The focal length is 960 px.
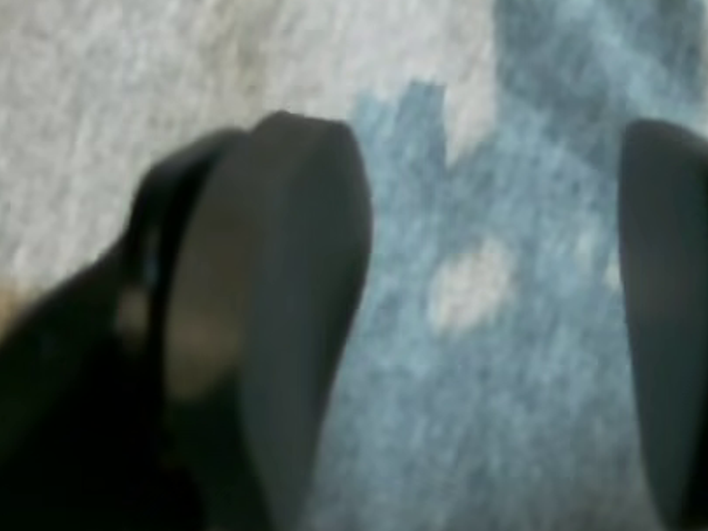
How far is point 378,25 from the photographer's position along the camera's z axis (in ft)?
0.597

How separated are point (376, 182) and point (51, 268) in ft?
0.203

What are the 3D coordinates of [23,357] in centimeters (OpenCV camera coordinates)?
(-2.7, 0.7, 8.2)

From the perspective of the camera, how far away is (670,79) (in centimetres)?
18.3

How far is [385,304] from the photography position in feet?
0.610

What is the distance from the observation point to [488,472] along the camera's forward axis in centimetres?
18.6

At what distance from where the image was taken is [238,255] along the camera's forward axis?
0.085m

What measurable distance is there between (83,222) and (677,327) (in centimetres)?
12.3

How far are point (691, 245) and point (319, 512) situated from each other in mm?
116

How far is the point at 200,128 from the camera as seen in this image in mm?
183

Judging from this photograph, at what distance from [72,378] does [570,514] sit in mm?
130

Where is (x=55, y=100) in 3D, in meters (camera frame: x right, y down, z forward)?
(-0.054, -0.031, 0.183)

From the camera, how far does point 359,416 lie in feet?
0.612

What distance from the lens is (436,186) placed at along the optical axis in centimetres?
18.4

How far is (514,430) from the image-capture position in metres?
0.186

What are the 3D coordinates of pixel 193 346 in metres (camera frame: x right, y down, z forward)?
(-0.013, 0.007, 0.082)
